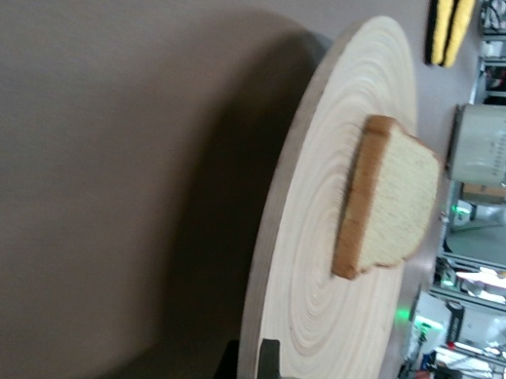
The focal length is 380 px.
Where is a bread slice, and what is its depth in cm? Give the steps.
Position in the image: (392, 196)
Edge pixels: (375, 264), (407, 133)
Apparent span = sqrt((407 - 375)^2 + (264 - 133)^2) = 135 px
Real span ≈ 10.2 cm
Distance = focal length * real span / apparent span = 380 * 10.2 / 135 = 28.7 cm
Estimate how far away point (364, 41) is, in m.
0.203
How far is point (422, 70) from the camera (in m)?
0.532
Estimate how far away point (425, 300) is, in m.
1.210
